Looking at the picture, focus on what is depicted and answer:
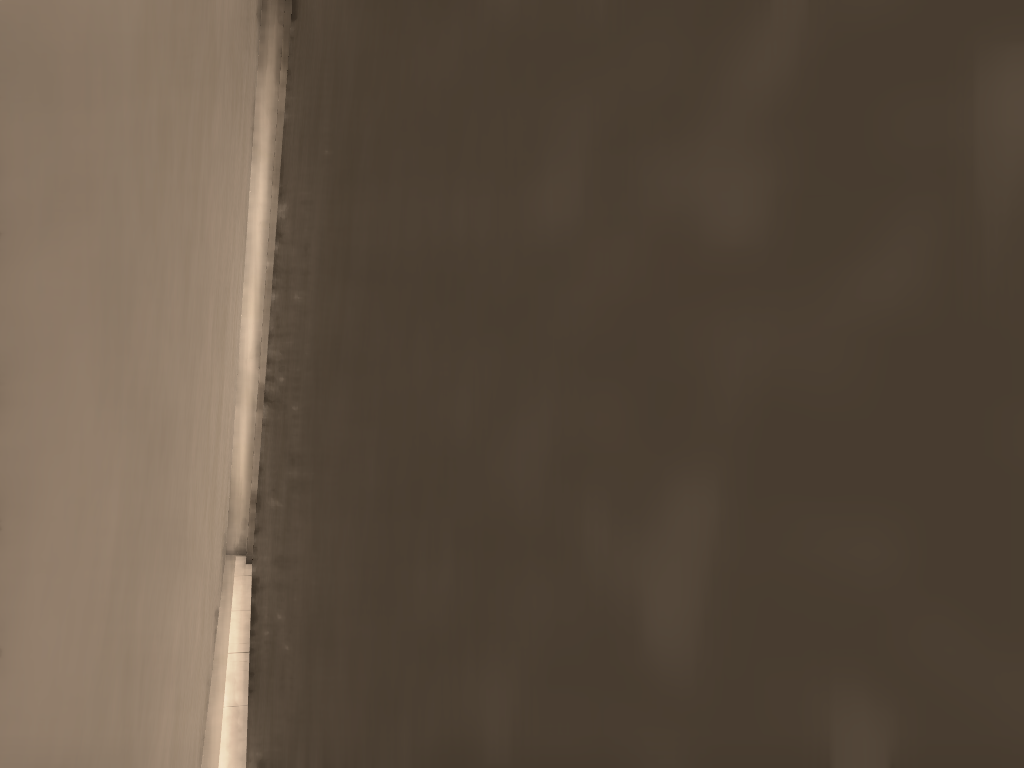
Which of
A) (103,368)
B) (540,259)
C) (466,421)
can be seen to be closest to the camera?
(540,259)

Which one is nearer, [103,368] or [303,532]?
[103,368]

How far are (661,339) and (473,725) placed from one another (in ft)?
0.413

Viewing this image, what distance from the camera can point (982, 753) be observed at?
6.2 cm

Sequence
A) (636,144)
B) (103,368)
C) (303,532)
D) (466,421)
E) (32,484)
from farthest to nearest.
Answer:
1. (303,532)
2. (103,368)
3. (32,484)
4. (466,421)
5. (636,144)

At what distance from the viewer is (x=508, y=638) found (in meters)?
0.171

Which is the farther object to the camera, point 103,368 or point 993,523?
point 103,368

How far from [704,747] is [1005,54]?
8.5cm

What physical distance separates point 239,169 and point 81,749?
1910 millimetres

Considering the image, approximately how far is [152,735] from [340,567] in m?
0.442

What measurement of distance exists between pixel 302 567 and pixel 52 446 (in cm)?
48.6

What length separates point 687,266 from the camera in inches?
4.33

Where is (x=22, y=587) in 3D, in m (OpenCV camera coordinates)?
(-0.170, 0.071, 0.259)

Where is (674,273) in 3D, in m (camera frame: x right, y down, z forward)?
(0.025, -0.017, 0.113)

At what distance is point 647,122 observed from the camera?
124mm

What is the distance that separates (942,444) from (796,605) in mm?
26

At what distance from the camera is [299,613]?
2.436ft

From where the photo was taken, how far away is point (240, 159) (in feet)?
6.797

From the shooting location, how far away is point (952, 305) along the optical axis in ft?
0.222

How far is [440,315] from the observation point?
256mm

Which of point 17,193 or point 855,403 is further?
point 17,193

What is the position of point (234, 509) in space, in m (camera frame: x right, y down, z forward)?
(-1.413, 0.639, 3.797)

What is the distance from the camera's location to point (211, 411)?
56.98 inches
